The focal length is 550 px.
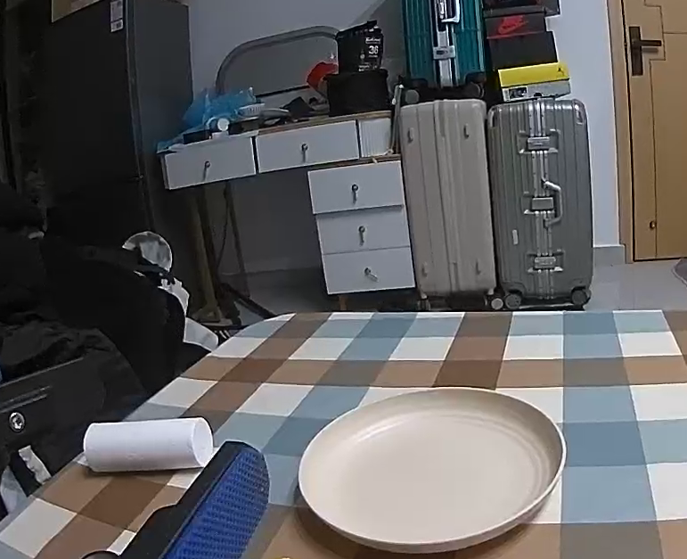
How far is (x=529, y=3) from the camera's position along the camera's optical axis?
1.758m

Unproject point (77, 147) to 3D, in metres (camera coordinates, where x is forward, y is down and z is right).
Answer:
(2.215, -0.578, -1.230)

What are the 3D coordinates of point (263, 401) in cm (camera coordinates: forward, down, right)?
(57.2, 12.7, -8.9)

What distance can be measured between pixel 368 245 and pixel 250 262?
847mm

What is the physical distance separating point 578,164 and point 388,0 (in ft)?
3.748

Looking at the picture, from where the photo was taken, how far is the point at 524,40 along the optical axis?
1.777 meters

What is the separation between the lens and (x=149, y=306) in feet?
3.200

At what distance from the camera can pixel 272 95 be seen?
237.4 cm

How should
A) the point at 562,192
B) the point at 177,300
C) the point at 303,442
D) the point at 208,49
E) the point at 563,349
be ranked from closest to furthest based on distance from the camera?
1. the point at 303,442
2. the point at 563,349
3. the point at 177,300
4. the point at 562,192
5. the point at 208,49

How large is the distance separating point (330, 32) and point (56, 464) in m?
2.030

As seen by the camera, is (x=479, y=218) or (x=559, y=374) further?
(x=479, y=218)

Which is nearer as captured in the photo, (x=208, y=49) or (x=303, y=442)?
(x=303, y=442)

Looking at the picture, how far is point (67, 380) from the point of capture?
156 mm

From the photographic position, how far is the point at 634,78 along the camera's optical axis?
6.454 ft

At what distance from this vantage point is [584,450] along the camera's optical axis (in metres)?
0.382

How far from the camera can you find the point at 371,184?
6.355 ft

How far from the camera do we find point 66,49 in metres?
2.099

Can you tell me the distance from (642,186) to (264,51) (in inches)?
71.15

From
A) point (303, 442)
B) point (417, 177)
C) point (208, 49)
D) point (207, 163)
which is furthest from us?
point (208, 49)

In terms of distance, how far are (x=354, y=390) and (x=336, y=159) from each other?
58.97 inches

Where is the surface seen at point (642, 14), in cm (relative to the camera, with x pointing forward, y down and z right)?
(187.5, -116.0, 118.6)

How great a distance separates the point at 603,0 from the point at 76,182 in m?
2.422

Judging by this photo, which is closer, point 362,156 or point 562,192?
point 562,192
